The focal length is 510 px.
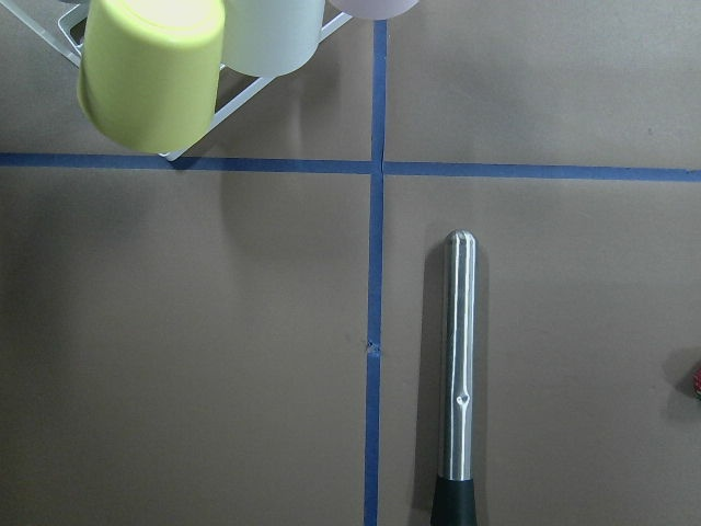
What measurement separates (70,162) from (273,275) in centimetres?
17.2

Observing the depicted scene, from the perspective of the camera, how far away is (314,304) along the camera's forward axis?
0.374 meters

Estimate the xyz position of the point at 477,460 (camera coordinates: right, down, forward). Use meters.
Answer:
(0.091, 0.141, 0.370)

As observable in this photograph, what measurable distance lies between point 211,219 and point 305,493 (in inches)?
8.28

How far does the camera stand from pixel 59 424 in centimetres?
36.7

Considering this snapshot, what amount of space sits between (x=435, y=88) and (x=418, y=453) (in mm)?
270

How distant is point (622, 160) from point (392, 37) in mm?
196

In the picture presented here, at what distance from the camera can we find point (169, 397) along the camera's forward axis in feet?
1.211

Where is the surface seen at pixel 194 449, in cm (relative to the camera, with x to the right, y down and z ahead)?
(-11.3, 13.3, 36.8)

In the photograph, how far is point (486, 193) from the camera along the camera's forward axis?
1.245ft

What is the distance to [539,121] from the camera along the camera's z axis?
0.383m

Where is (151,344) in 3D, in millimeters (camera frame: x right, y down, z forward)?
(-145, 57, 371)

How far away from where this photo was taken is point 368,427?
0.370 meters

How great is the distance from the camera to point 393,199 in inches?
14.89

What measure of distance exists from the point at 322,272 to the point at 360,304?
37 millimetres

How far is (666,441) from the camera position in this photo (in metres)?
0.372

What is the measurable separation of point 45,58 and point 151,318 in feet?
0.694

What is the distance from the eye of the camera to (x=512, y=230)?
0.378m
